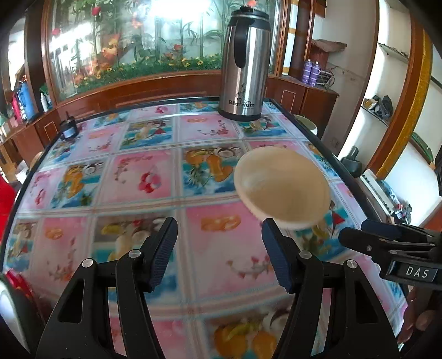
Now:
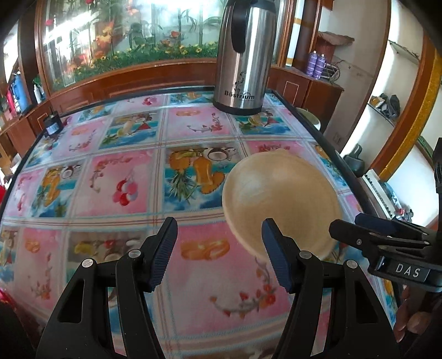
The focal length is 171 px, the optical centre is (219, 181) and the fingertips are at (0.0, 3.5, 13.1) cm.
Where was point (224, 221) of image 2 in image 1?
[235, 201]
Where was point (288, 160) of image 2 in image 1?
[286, 155]
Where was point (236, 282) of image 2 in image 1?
[248, 248]
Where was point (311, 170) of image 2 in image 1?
[306, 163]
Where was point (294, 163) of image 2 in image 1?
[291, 157]
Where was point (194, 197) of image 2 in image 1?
[209, 184]
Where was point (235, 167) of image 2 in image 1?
[242, 158]
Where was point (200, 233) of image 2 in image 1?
[216, 211]
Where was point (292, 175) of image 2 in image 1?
[288, 165]
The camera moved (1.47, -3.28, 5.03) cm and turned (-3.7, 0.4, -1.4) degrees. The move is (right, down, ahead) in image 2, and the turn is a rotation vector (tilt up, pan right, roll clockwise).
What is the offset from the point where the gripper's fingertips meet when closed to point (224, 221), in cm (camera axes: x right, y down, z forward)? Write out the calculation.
Same point in image 1: (235, 201)
Lens distortion: small
Corrected for the turn = (235, 201) rotated by (3.7, -0.4, 1.4) degrees = (233, 190)
Shift in y = 190 - 221 = -31 px
Pixels from centre = 190 - 181 = 9 px
Depth = (focal length * move down - pixels from centre * move ahead) / shift = (171 * (-3.28) - 9 * 5.03) / (-31) = (-560.88 - 45.27) / (-31) = -606.15 / (-31) = 19.6 cm
Right of the camera = (x - centre x) * depth / focal length = (224 - 219) * 19.6 / 171 = 0.6 cm
Down from the camera = (y - centre y) * depth / focal length = (221 - 181) * 19.6 / 171 = 4.6 cm
From the fingertips = (right, down, depth) - fingertips = (0.6, 4.6, 19.6) - (0.0, 3.5, 13.1) = (0.6, 1.1, 6.5) cm
Between the fingers? no
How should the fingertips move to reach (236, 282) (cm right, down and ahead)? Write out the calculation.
Same point in image 1: (248, 248)
Lens distortion: too large to triangulate
Estimated depth: about 15.4 cm
Right of the camera: about 1.8 cm
Down from the camera: about 10.5 cm
From the fingertips = (right, down, depth) - fingertips = (1.8, 10.5, 15.4) - (0.0, 3.5, 13.1) = (1.8, 7.0, 2.3) cm
Between the fingers? no
